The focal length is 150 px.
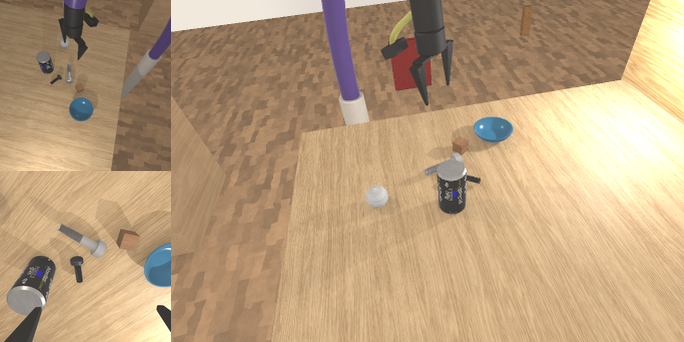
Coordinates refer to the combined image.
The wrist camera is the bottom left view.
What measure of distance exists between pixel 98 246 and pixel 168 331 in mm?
397

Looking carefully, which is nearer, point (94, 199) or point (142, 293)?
point (94, 199)

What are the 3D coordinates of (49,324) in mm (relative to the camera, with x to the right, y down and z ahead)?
(-110, 207, 443)

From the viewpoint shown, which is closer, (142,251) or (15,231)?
(15,231)

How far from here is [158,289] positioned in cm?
39.5

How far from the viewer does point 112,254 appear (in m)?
0.35

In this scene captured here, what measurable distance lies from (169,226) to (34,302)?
0.32 metres

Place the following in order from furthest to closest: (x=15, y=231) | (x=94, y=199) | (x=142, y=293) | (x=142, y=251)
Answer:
(x=142, y=293) > (x=142, y=251) > (x=15, y=231) > (x=94, y=199)

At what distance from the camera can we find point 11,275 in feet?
1.19

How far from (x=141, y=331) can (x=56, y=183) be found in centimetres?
48.8

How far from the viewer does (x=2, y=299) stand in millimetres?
397

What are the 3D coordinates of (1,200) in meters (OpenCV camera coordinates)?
(-0.167, -0.112, 0.286)

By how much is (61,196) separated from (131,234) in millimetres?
159

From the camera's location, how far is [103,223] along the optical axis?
31.2cm

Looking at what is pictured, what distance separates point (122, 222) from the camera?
31.2cm

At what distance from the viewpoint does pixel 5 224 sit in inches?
12.08

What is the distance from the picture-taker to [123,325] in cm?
45.3
